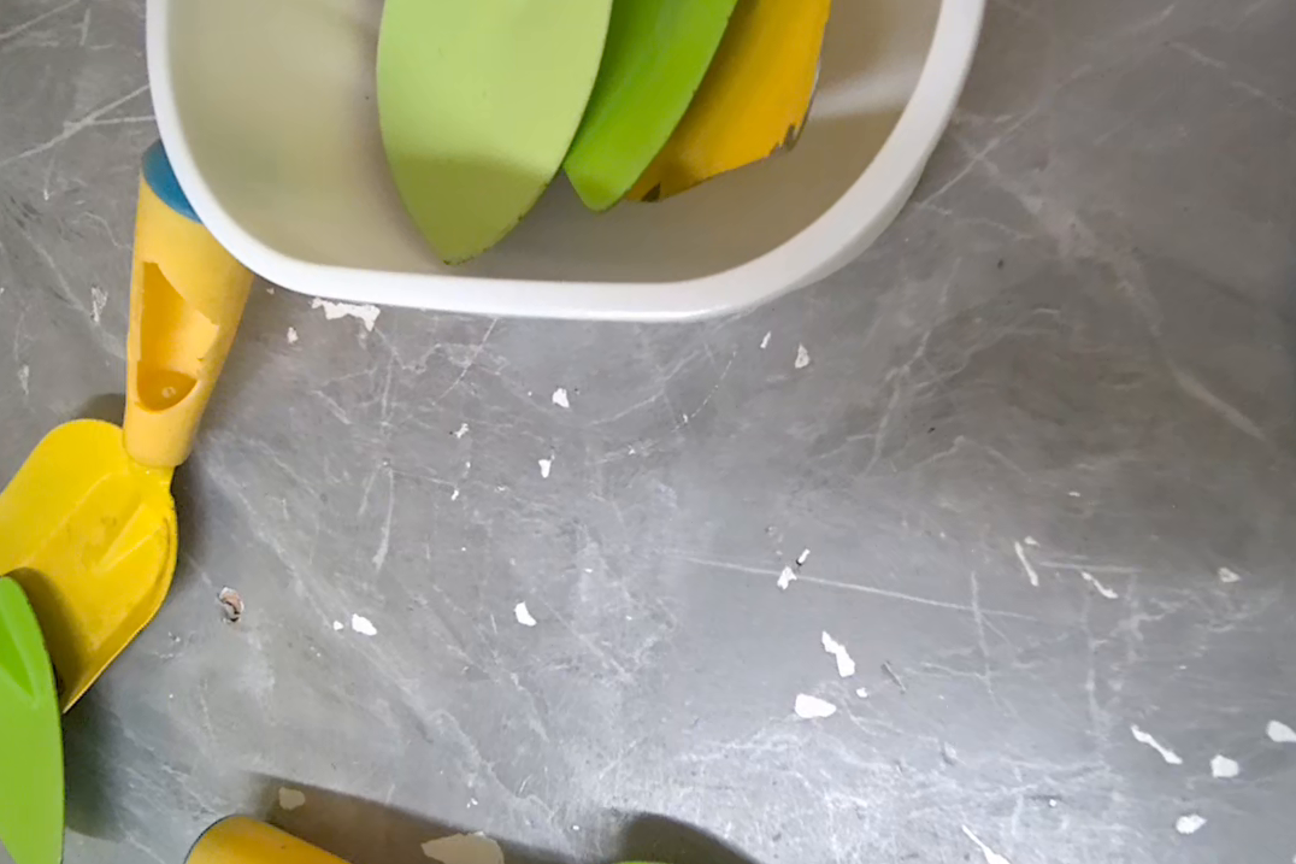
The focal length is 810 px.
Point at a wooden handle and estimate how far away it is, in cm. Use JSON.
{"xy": [192, 284], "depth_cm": 18.6}
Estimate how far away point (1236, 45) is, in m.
0.162
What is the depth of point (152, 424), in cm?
22.0
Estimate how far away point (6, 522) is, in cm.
26.8
